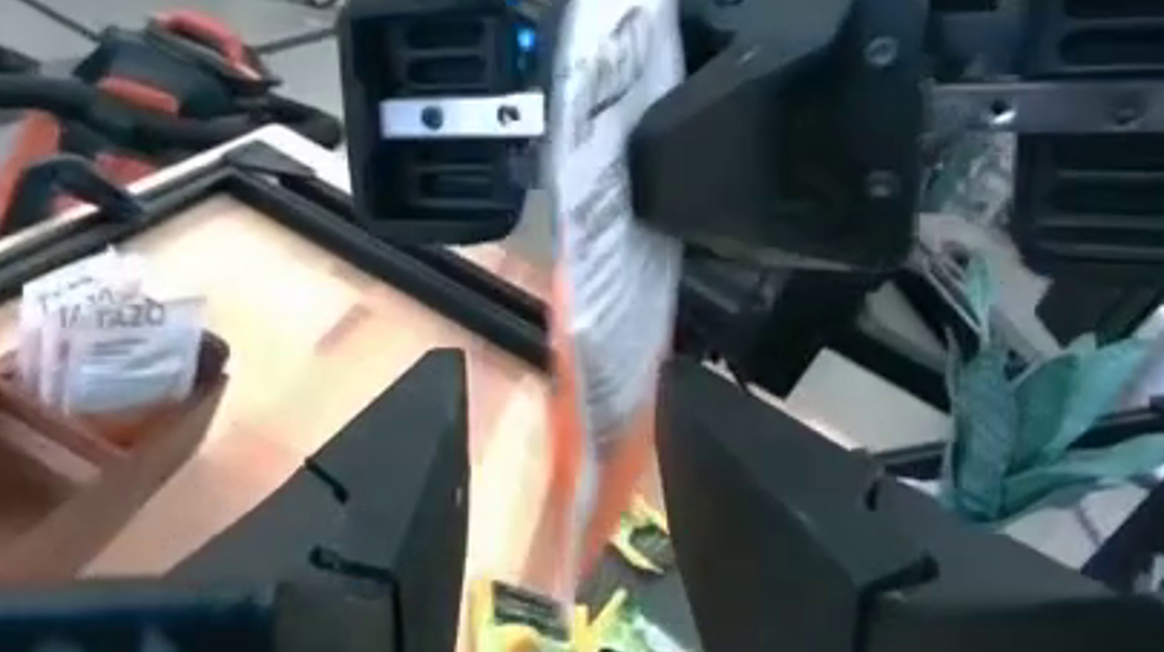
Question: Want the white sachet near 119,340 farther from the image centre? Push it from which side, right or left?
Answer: right

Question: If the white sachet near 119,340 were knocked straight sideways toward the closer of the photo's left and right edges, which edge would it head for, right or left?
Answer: left

